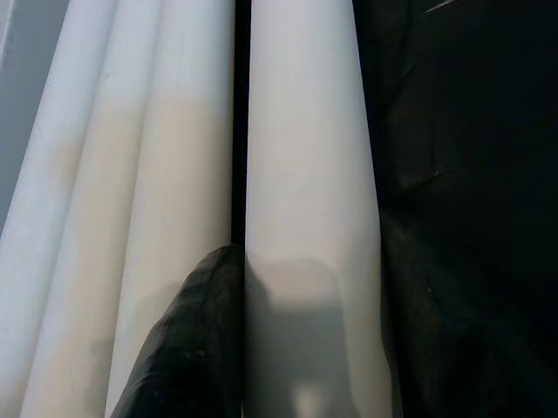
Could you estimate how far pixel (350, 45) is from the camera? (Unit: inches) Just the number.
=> 4.5
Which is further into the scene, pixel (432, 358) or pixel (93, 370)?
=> pixel (93, 370)
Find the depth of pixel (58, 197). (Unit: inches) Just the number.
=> 5.5
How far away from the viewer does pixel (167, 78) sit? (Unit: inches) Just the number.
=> 4.9
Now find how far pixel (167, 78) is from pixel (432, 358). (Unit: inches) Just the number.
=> 4.5
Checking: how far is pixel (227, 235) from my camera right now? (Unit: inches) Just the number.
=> 4.2
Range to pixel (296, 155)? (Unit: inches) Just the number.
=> 3.7
